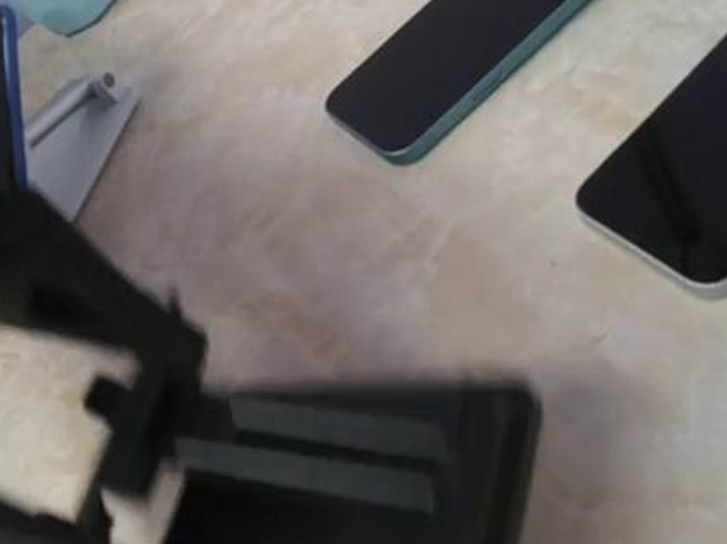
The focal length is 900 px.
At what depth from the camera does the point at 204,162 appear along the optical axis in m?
0.450

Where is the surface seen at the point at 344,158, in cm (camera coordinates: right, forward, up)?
(-0.8, 40.0, 5.0)

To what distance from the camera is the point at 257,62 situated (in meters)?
0.480

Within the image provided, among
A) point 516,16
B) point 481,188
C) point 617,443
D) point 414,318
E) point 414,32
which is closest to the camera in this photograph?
point 617,443

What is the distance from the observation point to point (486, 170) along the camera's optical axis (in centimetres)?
35.5

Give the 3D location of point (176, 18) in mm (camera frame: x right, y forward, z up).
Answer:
(-119, 560, 163)

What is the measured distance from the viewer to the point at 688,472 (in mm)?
251

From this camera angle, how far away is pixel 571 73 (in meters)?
0.365

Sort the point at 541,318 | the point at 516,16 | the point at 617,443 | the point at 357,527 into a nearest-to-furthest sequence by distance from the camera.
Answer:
the point at 357,527 → the point at 617,443 → the point at 541,318 → the point at 516,16

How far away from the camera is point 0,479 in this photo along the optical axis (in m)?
0.384

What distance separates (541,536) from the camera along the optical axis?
0.260 m

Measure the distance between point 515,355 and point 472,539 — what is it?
0.326ft

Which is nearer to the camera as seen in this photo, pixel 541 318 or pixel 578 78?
pixel 541 318

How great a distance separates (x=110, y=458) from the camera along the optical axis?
240mm

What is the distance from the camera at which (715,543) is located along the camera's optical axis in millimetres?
236

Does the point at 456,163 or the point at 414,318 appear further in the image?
the point at 456,163

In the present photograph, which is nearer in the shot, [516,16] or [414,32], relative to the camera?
[516,16]

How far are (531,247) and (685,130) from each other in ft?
0.226

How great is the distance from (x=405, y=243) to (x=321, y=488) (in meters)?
0.144

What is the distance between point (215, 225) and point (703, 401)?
9.36 inches

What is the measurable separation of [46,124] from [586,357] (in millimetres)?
337

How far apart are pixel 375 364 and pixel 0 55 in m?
0.257

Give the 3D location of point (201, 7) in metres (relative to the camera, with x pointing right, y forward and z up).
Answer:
(-0.101, 0.551, 0.167)
